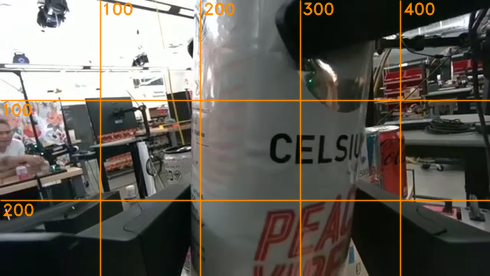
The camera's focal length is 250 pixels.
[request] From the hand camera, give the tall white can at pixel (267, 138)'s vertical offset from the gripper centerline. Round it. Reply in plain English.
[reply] In the end effector frame, the vertical misalignment between the approach axis and the tall white can at pixel (267, 138) is 3 cm up.
